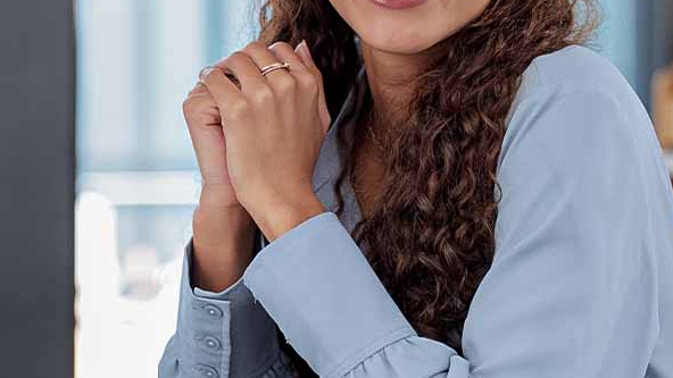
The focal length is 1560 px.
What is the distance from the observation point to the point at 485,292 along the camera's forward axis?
1.13m

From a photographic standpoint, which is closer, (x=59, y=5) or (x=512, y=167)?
(x=512, y=167)

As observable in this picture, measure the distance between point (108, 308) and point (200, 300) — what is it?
1334 millimetres

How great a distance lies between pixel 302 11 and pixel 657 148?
42cm

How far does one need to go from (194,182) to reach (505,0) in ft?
1.05

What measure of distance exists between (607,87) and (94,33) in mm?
1506

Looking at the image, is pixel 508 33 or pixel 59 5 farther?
pixel 59 5

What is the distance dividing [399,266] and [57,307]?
1.26 metres

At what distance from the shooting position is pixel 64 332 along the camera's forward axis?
247 centimetres

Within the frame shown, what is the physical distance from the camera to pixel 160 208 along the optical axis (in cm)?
276

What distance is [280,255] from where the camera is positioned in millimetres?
1150

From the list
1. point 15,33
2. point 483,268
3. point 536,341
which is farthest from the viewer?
point 15,33

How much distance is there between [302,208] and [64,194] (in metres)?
1.32

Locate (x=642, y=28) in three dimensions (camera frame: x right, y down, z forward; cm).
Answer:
(65, -34, 331)

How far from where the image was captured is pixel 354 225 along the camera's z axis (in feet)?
4.60

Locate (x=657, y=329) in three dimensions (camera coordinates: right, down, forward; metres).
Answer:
(0.24, 0.10, 1.15)

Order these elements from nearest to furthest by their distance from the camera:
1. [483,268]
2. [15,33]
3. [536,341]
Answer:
1. [536,341]
2. [483,268]
3. [15,33]

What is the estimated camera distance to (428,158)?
1312mm

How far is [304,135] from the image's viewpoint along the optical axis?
1.25 metres

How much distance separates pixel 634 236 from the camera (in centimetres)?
116

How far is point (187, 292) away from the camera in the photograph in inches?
52.2

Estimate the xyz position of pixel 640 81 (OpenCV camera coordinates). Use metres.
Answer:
(0.65, -0.23, 3.32)

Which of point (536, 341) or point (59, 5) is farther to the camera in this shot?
point (59, 5)
